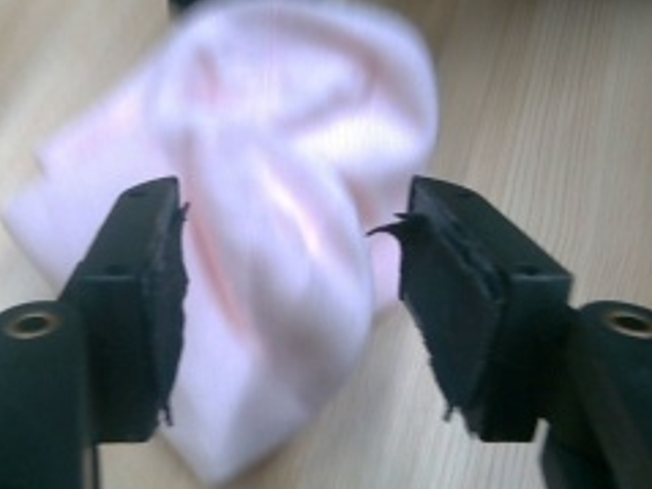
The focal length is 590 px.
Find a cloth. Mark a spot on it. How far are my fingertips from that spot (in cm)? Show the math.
Where the fingertips would meet: at (304, 245), depth ≈ 11.2 cm
Cloth: at (274, 247), depth ≈ 13.4 cm
Ahead = object depth − fingertip depth = 13.4 − 11.2 = 2.2 cm
Right of the fingertips ≈ -0.5 cm
Down from the fingertips ≈ 0.1 cm
Straight-line distance = √(ahead² + right² + down²) = √(2.2² + (-0.5)² + 0.1²) = 2.3 cm
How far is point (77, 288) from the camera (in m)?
0.08
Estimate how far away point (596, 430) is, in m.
0.06
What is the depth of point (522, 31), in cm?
21.6
